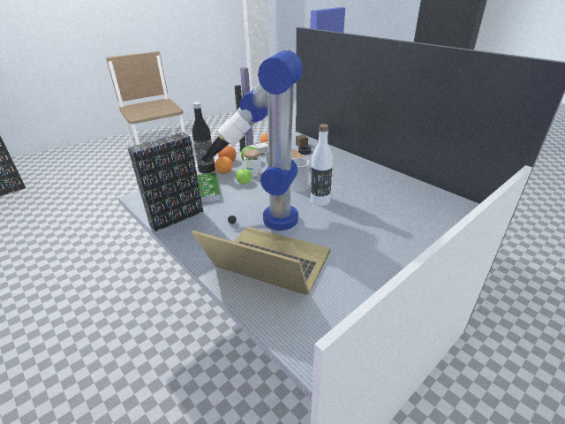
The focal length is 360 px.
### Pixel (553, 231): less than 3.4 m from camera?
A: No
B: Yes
B

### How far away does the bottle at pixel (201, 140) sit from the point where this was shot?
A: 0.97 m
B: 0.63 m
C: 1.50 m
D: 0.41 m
C

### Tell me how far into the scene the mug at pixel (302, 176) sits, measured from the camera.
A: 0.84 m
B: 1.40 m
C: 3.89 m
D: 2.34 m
B

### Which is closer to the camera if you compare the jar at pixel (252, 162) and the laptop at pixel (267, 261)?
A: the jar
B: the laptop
B

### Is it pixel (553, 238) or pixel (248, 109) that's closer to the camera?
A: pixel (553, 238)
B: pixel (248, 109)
B

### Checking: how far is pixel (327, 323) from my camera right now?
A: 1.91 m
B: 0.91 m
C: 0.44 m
B

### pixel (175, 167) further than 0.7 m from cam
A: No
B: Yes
B

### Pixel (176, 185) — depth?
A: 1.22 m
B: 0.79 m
A

